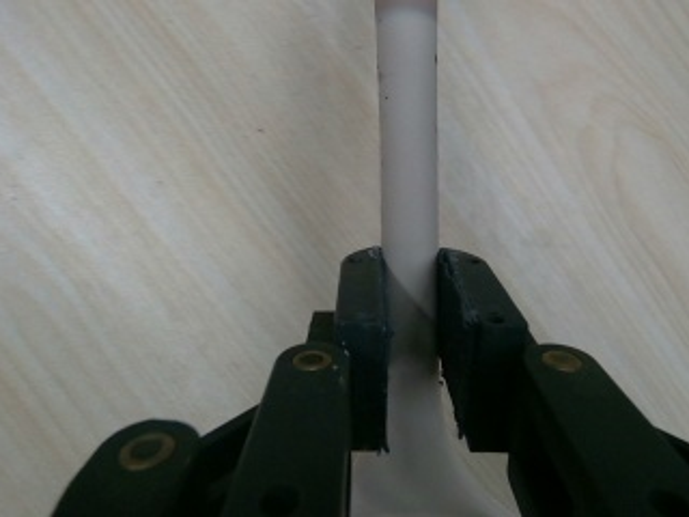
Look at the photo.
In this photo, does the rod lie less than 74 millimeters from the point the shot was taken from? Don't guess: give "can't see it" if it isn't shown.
No
